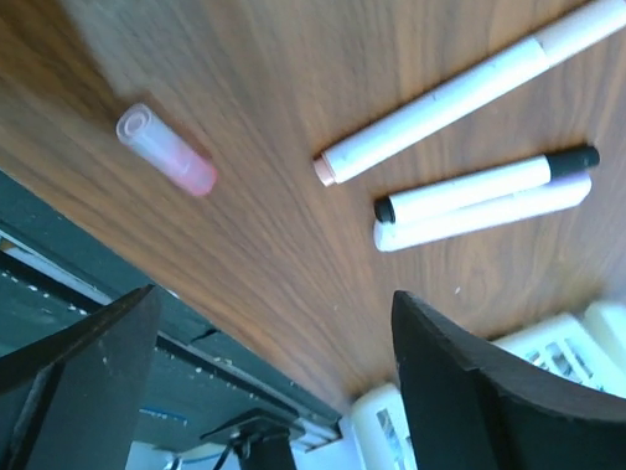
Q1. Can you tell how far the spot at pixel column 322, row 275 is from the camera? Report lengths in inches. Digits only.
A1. 11.3

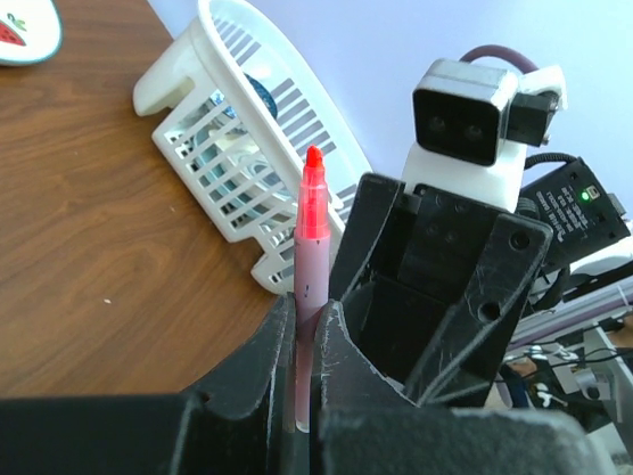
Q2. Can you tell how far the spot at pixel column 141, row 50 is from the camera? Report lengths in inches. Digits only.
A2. 25.2

